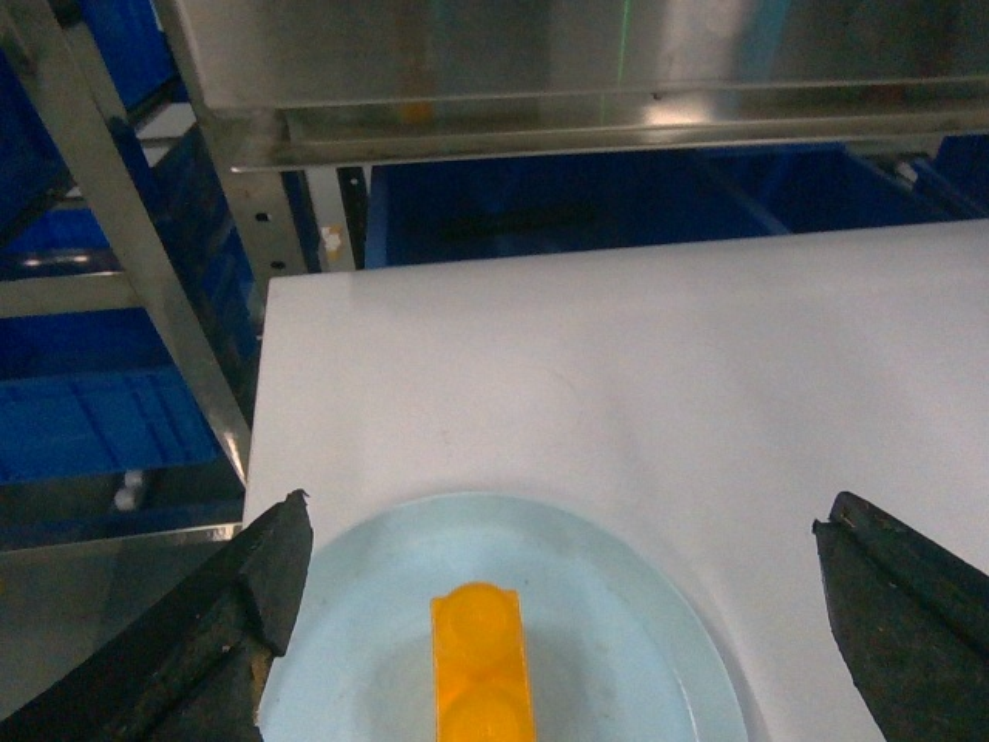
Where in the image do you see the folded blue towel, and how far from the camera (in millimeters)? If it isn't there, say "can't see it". can't see it
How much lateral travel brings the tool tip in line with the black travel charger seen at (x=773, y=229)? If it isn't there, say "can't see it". can't see it
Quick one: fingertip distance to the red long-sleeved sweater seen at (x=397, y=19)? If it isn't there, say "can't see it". can't see it
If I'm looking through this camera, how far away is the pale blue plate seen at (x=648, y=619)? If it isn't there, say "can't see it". About 247 mm
